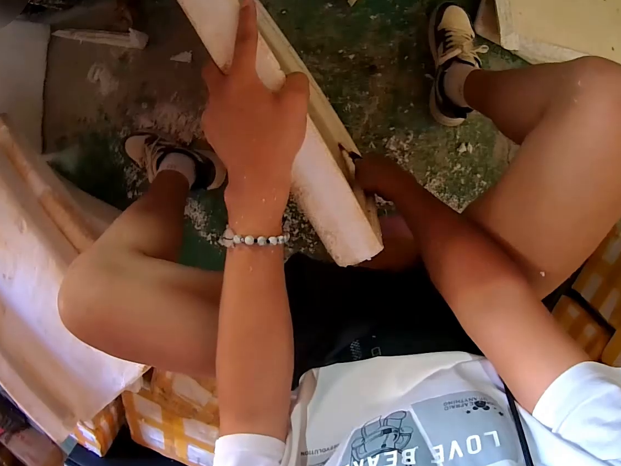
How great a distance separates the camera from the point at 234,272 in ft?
1.003

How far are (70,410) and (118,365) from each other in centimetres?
29.8

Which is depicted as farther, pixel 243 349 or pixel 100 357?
pixel 100 357

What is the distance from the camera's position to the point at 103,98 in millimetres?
752

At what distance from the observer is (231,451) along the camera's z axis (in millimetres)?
278

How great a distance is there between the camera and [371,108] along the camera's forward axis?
2.307 ft

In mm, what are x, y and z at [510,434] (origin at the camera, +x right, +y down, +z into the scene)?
(159, 159, 200)

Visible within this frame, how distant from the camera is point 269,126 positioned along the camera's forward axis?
10.66 inches

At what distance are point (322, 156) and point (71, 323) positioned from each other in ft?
1.090

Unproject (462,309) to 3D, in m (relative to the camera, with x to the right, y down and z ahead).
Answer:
(0.156, 0.077, 0.316)

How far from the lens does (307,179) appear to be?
12.80 inches

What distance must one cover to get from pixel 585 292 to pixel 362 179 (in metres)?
0.757

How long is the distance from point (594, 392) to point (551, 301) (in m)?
0.791

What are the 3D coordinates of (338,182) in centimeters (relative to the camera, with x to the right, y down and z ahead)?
(2.7, -4.8, 32.0)

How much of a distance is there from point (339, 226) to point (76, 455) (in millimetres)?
1575

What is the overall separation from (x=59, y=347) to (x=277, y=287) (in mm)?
591

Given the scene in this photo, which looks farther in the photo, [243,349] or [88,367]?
[88,367]

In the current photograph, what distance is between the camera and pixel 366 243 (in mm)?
338

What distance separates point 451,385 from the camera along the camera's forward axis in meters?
0.280

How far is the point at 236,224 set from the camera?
0.297 metres
